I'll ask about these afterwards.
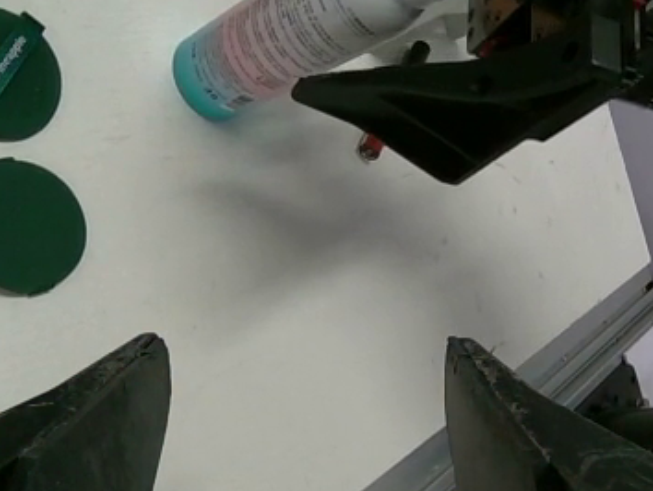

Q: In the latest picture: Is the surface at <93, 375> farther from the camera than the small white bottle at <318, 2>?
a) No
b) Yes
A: a
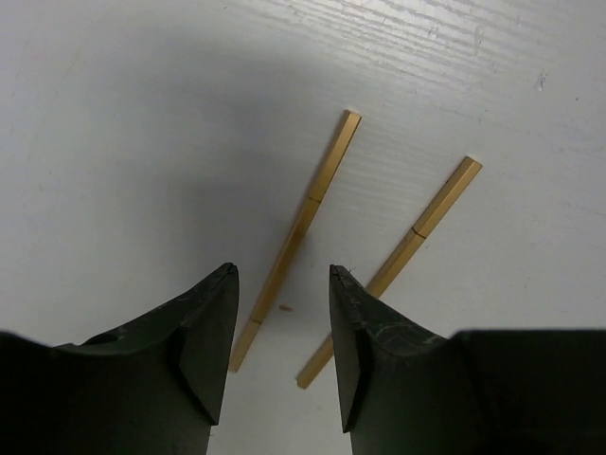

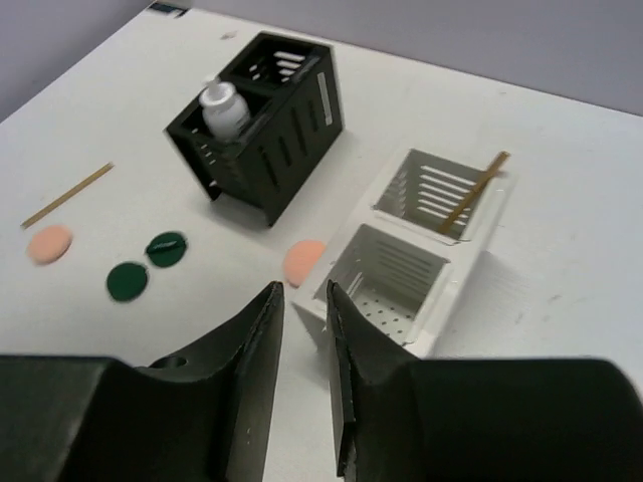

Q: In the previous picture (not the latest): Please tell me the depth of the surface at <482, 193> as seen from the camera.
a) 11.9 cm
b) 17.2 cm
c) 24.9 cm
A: b
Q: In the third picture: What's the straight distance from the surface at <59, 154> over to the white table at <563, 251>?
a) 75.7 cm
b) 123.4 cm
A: a
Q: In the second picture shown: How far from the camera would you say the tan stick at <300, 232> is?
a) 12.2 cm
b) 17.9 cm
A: b
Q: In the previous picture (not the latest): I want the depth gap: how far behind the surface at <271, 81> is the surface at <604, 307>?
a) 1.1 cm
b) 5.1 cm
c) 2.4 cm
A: b
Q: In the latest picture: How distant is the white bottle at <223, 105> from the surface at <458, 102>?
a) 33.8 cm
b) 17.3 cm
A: a
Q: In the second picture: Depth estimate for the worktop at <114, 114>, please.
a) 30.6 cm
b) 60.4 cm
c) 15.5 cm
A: c
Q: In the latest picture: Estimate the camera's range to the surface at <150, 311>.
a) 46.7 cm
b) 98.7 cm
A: a
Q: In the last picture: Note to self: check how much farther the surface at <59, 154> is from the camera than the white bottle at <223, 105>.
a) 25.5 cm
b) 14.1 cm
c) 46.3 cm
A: a
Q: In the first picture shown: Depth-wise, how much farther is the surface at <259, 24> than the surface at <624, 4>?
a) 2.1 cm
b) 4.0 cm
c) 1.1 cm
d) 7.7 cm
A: d
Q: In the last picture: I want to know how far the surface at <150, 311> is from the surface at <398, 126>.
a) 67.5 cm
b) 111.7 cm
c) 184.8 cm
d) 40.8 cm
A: d
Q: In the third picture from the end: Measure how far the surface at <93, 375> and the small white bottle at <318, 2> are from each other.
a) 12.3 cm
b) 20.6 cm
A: b
